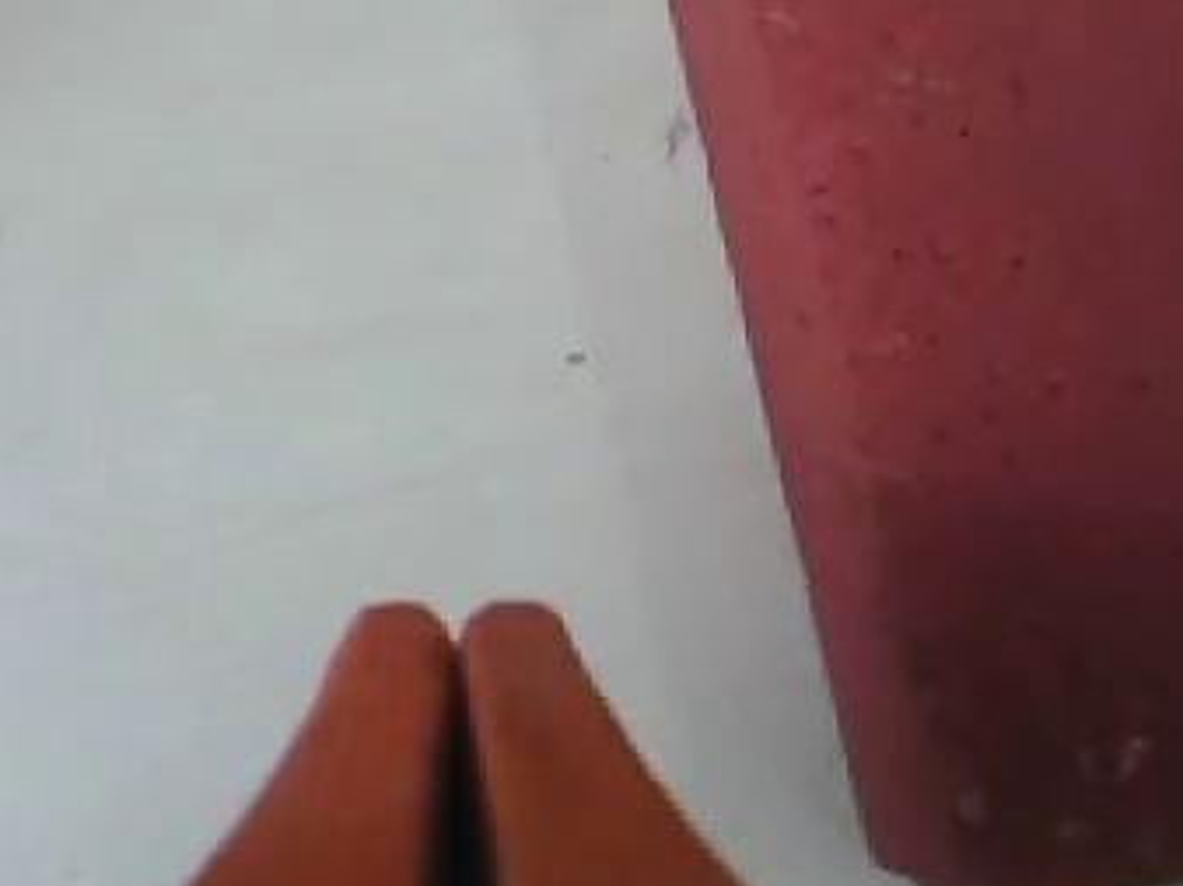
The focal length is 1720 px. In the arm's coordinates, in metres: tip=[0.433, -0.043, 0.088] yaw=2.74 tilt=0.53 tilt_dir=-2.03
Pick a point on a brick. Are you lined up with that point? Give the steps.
Brick: pixel (1121, 61)
Spot straight below the gripper: (422, 664)
Offset right in the picture ≈ 0.072 m
Offset up in the picture ≈ 0.065 m
Picture right, in the arm's axes = (cos(yaw), sin(yaw)) = (cos(2.74), sin(2.74)) = (-0.920, 0.391)
Picture up, in the arm's axes = (-sin(yaw), cos(yaw)) = (-0.391, -0.920)
Move = offset right × picture right + offset up × picture up = 0.072 × (-0.920, 0.391) + 0.065 × (-0.391, -0.920) = (-0.092, -0.032) m
Target = tip + move = (0.433, -0.043) + (-0.092, -0.032) = (0.341, -0.075) m
Length of the move = √((-0.092)² + (-0.032)²) = 0.097 m
Lined up (within 0.02 m)? 0.097 ≥ 0.02, so no
